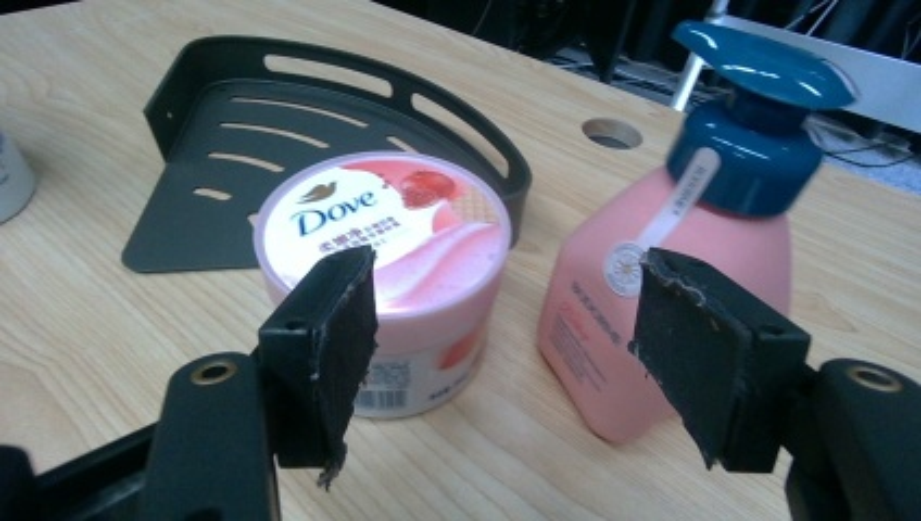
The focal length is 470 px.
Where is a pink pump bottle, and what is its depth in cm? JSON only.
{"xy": [704, 209], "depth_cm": 13.6}
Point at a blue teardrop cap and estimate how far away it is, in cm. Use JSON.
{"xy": [778, 70], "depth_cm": 11.8}
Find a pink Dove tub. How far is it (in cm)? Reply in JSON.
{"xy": [398, 200], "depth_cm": 19.0}
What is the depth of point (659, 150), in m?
0.373
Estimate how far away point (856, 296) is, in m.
0.274
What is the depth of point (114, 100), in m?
0.362
